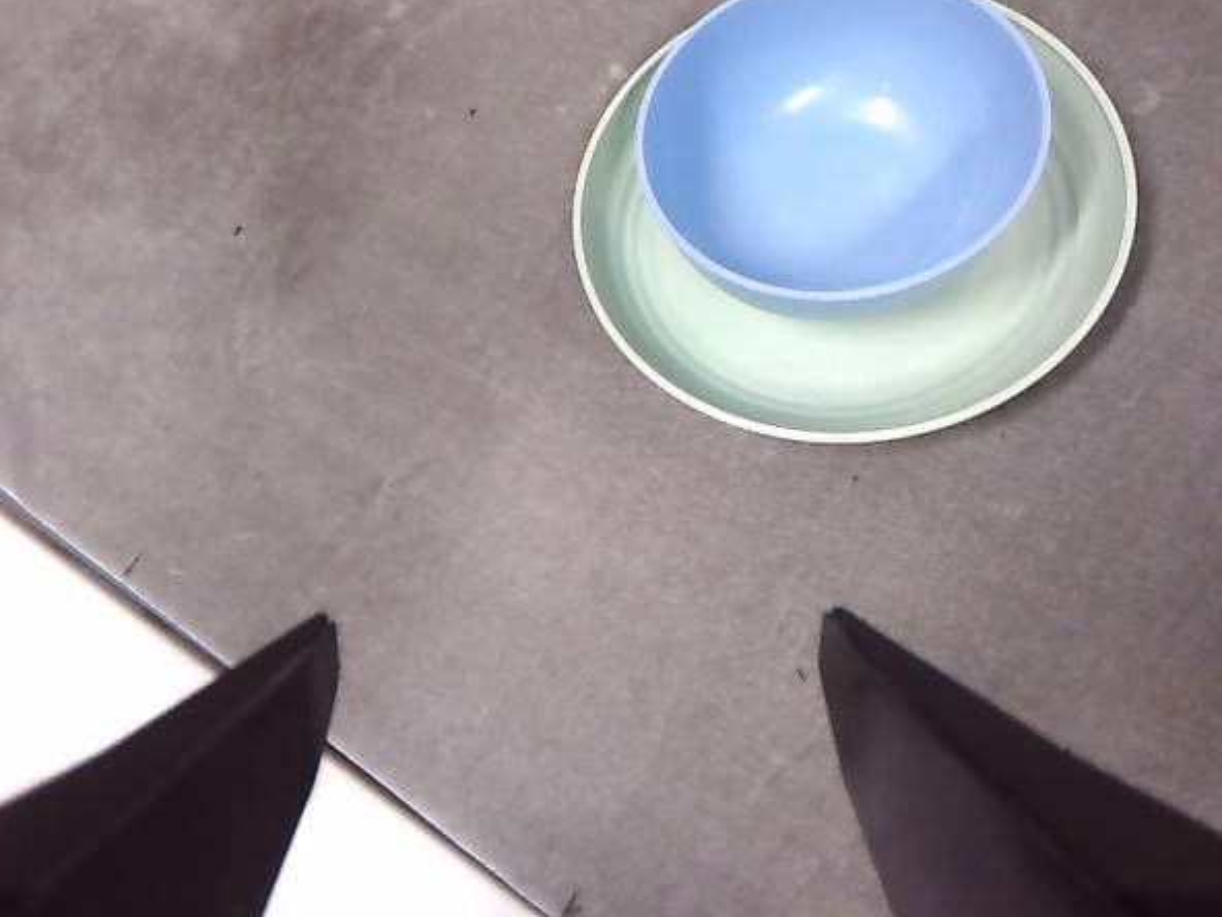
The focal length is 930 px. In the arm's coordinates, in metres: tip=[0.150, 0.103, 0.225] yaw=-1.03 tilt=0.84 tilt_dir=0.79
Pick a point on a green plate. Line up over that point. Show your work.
Green plate: at (925, 364)
Spot straight below the gripper: (739, 767)
Gap right in the image: about 0.077 m
Gap up in the image: about 0.137 m
Image right, in the arm's axes = (cos(yaw), sin(yaw)) = (cos(-1.03), sin(-1.03)) = (0.515, -0.857)
Image up, in the arm's axes = (-sin(yaw), cos(yaw)) = (0.857, 0.515)
Move = gap right * image right + gap up * image up = 0.077 * (0.515, -0.857) + 0.137 * (0.857, 0.515) = (0.157, 0.005) m
Target = tip + move = (0.150, 0.103) + (0.157, 0.005) = (0.307, 0.108) m
Distance to move = sqrt(0.157^2 + 0.005^2) = 0.157 m
Lined up before moving (within 0.02 m)? 0.157 >= 0.02, so no
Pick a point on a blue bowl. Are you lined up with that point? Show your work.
Blue bowl: at (843, 131)
Spot straight below the gripper: (739, 767)
Gap right in the image: about 0.059 m
Gap up in the image: about 0.246 m
Image right, in the arm's axes = (cos(yaw), sin(yaw)) = (cos(-1.03), sin(-1.03)) = (0.515, -0.857)
Image up, in the arm's axes = (-sin(yaw), cos(yaw)) = (0.857, 0.515)
Move = gap right * image right + gap up * image up = 0.059 * (0.515, -0.857) + 0.246 * (0.857, 0.515) = (0.241, 0.076) m
Target = tip + move = (0.150, 0.103) + (0.241, 0.076) = (0.391, 0.179) m
Distance to move = sqrt(0.241^2 + 0.076^2) = 0.253 m
Lined up (within 0.02 m)? 0.253 >= 0.02, so no
